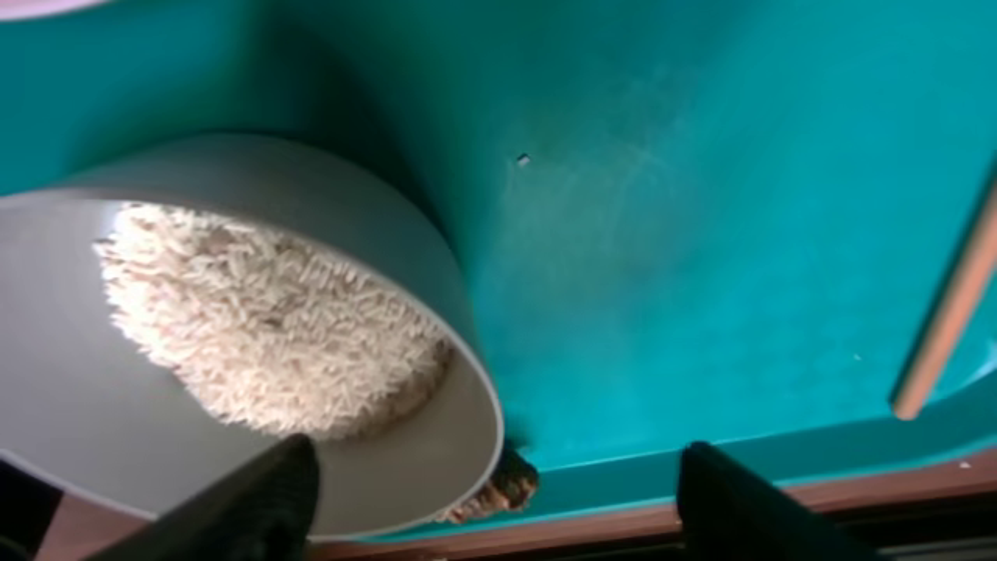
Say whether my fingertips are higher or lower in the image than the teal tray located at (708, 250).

In the image, the fingertips appear lower than the teal tray located at (708, 250).

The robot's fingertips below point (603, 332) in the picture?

Yes.

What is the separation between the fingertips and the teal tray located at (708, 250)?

The teal tray is located 8.5 centimetres from the end effector's fingertips.

